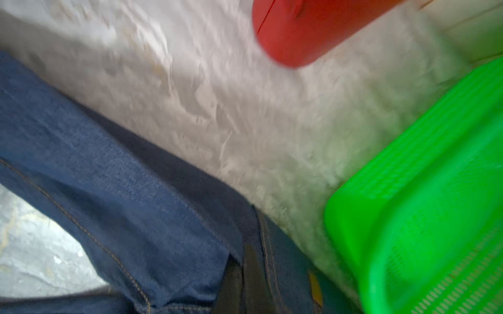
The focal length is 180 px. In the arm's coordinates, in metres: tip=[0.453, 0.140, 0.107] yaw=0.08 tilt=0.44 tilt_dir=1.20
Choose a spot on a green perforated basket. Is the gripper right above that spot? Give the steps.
Green perforated basket: at (381, 213)
Spot straight below the gripper: (225, 203)
Offset right in the picture ≈ 0.103 m
Offset up in the picture ≈ 0.011 m, after correcting for the viewing angle (in raw pixels, the point is below the landing spot)
Picture right, in the arm's axes = (cos(yaw), sin(yaw)) = (cos(0.08), sin(0.08)) = (0.997, 0.080)
Picture up, in the arm's axes = (-sin(yaw), cos(yaw)) = (-0.080, 0.997)
Move = offset right × picture right + offset up × picture up = 0.103 × (0.997, 0.080) + 0.011 × (-0.080, 0.997) = (0.102, 0.019) m
Target = tip + move = (0.453, 0.140) + (0.102, 0.019) = (0.555, 0.159) m
Distance to move = √(0.102² + 0.019²) = 0.104 m
Lined up (within 0.02 m)? 0.104 ≥ 0.02, so no
